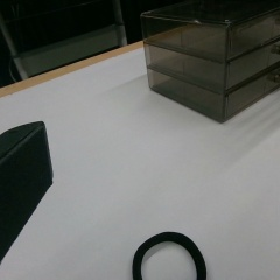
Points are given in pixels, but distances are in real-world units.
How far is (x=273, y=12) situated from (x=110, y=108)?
220 millimetres

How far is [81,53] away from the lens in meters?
1.900

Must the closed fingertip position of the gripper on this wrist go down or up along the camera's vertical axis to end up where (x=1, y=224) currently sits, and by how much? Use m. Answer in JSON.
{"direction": "down", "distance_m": 0.027}

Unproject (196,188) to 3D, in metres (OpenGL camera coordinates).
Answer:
(0.048, -0.041, -0.213)

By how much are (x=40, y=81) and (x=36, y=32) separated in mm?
1637

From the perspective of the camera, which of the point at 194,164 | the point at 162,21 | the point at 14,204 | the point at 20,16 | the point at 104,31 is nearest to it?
the point at 14,204

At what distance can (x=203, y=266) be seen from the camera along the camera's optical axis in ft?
0.516

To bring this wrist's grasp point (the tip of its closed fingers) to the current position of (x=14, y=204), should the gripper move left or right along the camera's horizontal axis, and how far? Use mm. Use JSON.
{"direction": "left", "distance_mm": 46}

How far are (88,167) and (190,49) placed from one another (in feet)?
0.536

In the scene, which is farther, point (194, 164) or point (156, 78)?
point (156, 78)

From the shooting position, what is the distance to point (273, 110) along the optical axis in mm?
288

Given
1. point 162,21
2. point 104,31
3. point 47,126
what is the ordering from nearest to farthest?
point 162,21, point 47,126, point 104,31

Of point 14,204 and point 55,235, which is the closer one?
point 14,204

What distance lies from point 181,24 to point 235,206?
0.626 ft

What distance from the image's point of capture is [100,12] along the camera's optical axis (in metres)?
2.073

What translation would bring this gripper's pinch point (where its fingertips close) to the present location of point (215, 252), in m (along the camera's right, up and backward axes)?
(0.040, -0.080, -0.060)

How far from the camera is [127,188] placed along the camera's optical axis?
0.739ft

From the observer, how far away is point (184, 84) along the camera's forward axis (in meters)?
0.301

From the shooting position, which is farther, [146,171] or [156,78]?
[156,78]

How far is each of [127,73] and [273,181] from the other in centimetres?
30.7

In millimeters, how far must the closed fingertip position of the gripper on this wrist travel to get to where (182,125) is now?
187

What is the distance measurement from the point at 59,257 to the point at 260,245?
140 mm

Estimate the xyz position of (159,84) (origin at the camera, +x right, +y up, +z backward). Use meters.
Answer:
(0.027, 0.075, -0.344)

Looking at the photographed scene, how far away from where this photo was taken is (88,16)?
6.677 ft

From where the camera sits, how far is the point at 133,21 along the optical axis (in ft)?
6.794

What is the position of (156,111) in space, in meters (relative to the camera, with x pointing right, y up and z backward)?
(0.022, 0.036, -0.323)

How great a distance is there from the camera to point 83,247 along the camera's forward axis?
18.6 centimetres
